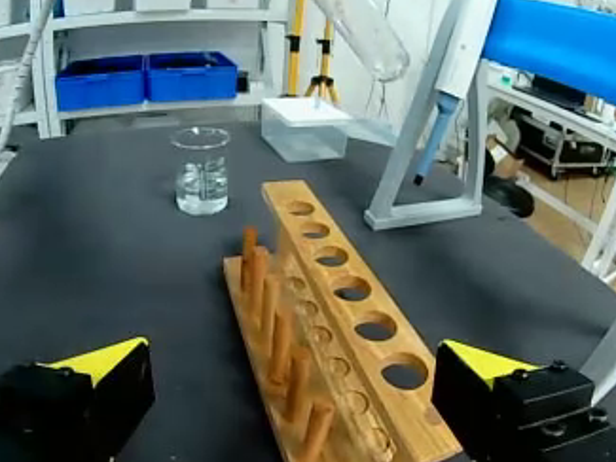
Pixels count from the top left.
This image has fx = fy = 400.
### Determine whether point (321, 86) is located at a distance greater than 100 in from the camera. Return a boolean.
False

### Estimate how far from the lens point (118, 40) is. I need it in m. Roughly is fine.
1.87

